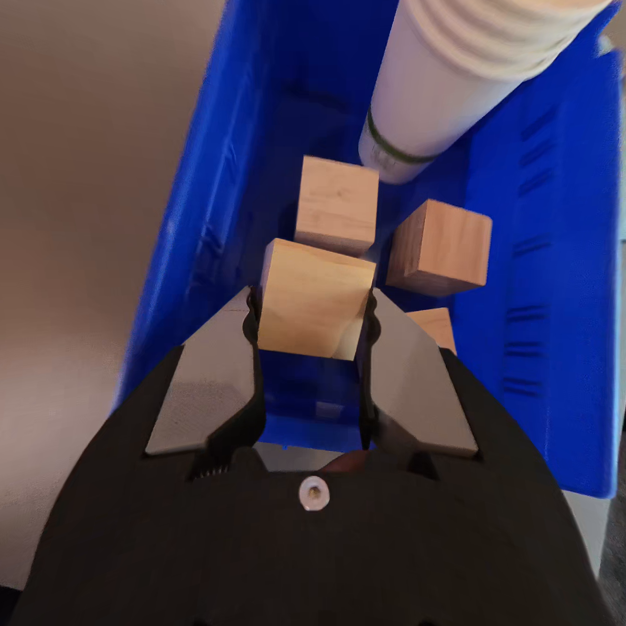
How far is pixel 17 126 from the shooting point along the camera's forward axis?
192 mm

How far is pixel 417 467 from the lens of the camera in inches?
2.52

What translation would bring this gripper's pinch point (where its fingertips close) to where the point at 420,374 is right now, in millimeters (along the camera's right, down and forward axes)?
(34, 33, -72)

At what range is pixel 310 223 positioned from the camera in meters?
0.163

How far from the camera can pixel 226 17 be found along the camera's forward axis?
117 millimetres

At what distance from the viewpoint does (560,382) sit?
144 mm

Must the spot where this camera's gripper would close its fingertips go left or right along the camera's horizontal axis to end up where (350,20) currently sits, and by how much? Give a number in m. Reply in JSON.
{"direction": "right", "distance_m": 0.027}

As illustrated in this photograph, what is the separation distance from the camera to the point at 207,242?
13.4 cm

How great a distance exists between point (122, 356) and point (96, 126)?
0.178m

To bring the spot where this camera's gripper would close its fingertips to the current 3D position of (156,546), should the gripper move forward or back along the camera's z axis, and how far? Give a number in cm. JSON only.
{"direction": "back", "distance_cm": 11.0}

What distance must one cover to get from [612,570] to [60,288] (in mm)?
1968

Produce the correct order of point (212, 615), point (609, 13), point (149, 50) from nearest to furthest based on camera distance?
point (212, 615)
point (609, 13)
point (149, 50)

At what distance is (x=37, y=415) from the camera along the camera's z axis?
0.174 m

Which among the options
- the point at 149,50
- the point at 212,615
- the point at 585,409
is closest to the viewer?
the point at 212,615

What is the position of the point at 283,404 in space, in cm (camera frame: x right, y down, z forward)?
(-2.1, 6.7, 19.2)

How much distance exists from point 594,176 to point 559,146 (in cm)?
3.8

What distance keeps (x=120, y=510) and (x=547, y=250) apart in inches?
9.01

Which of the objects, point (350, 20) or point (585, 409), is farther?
point (350, 20)

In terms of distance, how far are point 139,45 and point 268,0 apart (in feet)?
0.446

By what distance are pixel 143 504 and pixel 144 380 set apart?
3.6 cm

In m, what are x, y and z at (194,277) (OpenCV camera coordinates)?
(-0.058, -0.017, 0.128)

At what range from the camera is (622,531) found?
109.6 cm

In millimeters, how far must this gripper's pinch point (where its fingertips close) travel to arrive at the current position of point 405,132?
125

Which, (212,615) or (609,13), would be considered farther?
(609,13)

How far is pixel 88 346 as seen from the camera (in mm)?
183

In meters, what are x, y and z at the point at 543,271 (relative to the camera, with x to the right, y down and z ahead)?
(0.144, -0.026, 0.163)

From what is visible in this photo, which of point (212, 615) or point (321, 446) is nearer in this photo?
point (212, 615)
